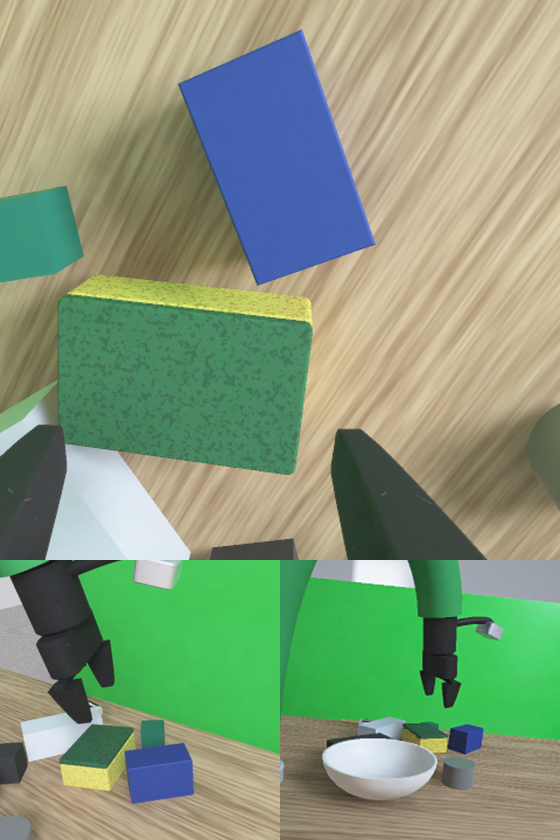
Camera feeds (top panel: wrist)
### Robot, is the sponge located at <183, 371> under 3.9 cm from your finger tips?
No.

